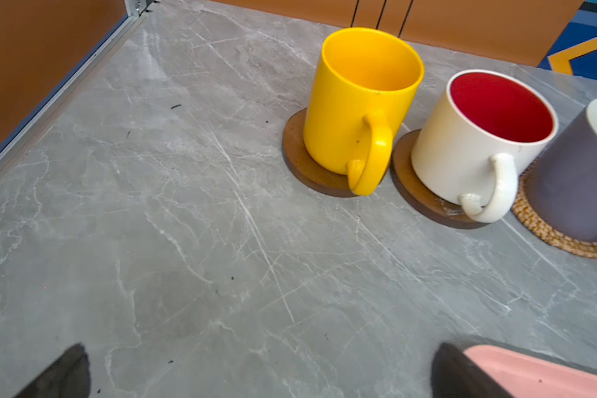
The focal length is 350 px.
Which sits closer to the camera, the white cup @ (465, 132) or the yellow cup @ (370, 70), in this frame? Answer: white cup
what is distance of the dark brown disc coaster @ (311, 173) to the camera
[inches] Number only. Answer: 13.0
The yellow cup @ (370, 70) — how wide is it in reality in inches? Number only. Answer: 2.9
Between the tan woven coaster @ (591, 250) and the yellow cup @ (370, 70), what's the distance in inches? Number only. Answer: 9.5
Please determine how far apart the white cup @ (465, 132) and the dark brown disc coaster @ (311, 173) are. [inches] Number only. Answer: 5.1
